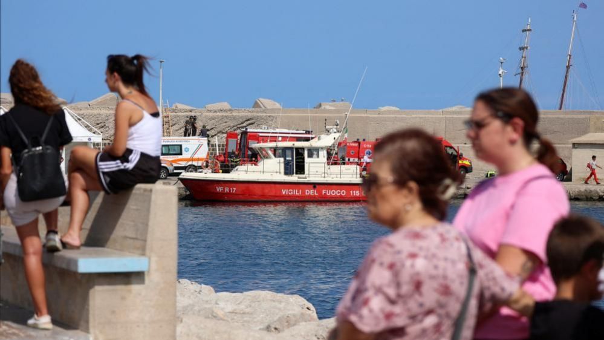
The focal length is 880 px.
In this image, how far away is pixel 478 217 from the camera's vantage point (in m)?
2.81

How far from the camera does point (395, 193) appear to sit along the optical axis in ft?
8.30

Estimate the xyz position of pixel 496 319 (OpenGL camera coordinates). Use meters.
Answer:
(0.60, -0.46, -2.71)

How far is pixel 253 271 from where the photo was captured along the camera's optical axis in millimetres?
18594

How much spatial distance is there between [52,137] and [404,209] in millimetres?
2924

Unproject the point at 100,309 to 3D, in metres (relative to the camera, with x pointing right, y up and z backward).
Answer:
(-1.14, -0.79, -4.98)

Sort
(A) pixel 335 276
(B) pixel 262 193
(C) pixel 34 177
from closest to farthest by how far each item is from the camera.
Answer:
(C) pixel 34 177, (A) pixel 335 276, (B) pixel 262 193

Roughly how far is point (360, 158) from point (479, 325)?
3783 cm

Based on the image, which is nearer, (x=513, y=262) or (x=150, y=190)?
(x=513, y=262)

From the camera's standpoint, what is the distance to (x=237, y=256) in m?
21.0

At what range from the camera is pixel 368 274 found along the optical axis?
236cm

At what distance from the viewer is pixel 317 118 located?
4862cm

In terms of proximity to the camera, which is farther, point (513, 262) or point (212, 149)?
point (212, 149)

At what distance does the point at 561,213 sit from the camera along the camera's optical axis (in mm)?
2734

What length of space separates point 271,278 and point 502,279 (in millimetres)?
15340

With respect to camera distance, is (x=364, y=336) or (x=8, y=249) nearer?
(x=364, y=336)

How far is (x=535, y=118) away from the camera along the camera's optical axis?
2.86m

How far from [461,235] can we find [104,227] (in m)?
3.48

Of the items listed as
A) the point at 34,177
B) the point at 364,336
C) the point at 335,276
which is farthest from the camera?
the point at 335,276

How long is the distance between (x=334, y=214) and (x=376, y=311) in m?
29.0

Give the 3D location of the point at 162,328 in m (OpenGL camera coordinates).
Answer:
(-0.81, -0.92, -5.12)

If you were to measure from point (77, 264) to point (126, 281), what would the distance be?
343mm

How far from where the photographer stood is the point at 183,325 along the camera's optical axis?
6.72 metres
